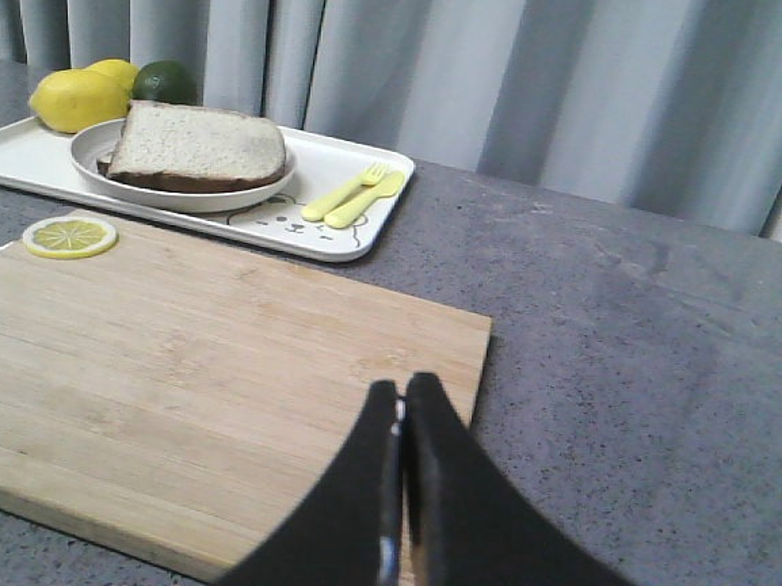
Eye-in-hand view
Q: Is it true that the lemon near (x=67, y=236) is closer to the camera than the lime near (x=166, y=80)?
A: yes
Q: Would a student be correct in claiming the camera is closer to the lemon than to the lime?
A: yes
